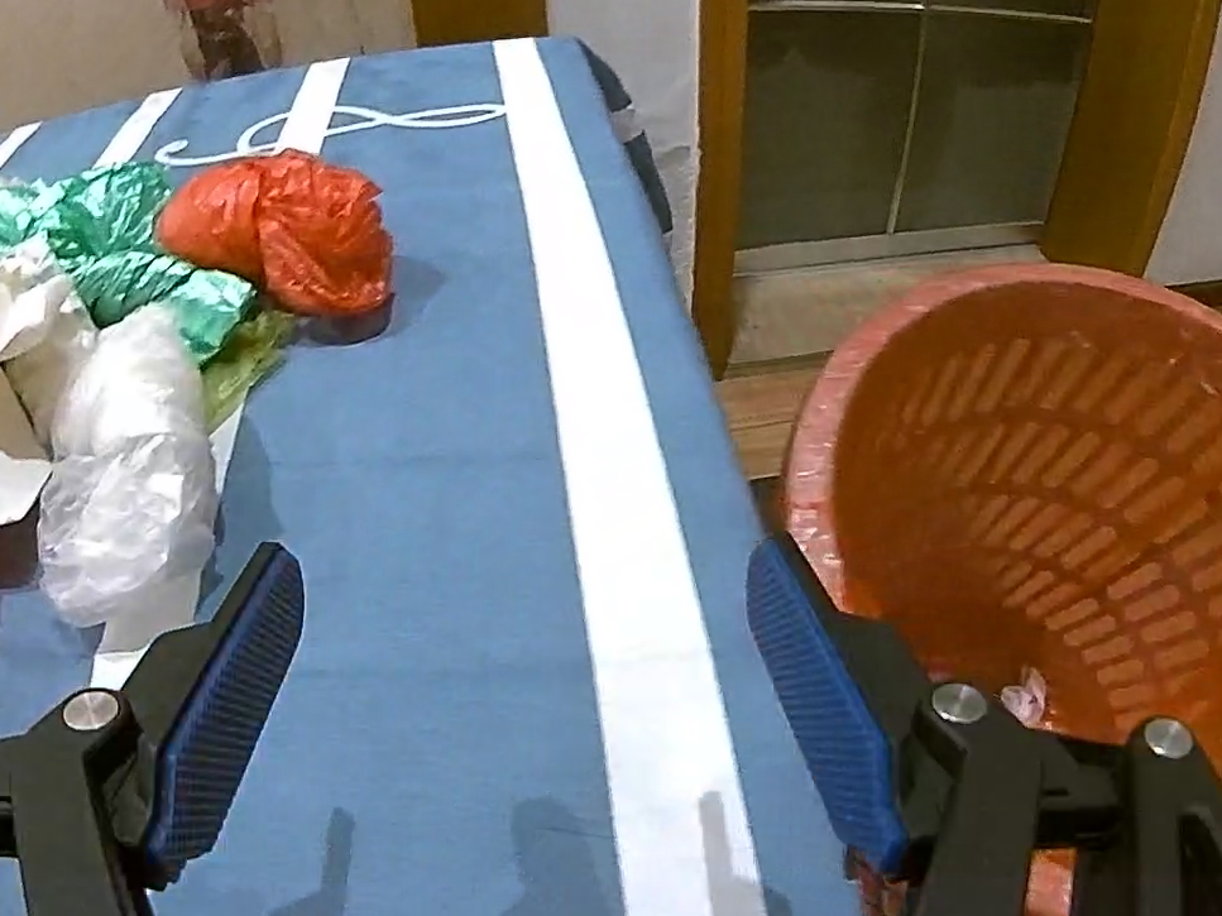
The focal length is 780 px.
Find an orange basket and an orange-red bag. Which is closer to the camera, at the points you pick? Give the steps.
Orange basket: at (1060, 474), depth ≈ 32.9 cm
Orange-red bag: at (295, 222), depth ≈ 26.4 cm
Depths: 26.4 < 32.9
Closer to the camera: orange-red bag
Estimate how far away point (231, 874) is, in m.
0.133
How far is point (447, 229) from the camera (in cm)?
32.5
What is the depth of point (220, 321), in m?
0.257
